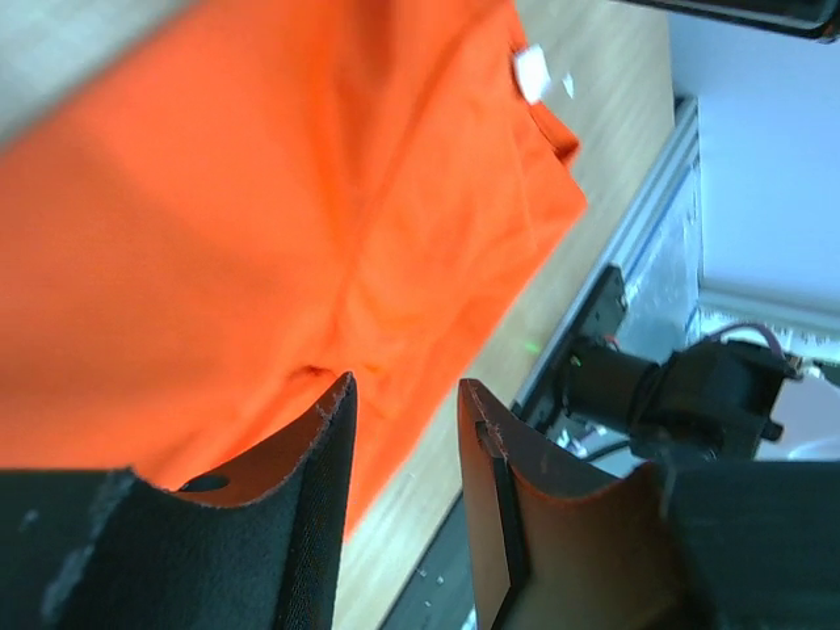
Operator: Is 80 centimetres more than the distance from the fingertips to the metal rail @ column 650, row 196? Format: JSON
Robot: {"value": true}
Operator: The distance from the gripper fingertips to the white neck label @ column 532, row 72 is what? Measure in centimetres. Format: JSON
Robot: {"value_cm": 20.6}
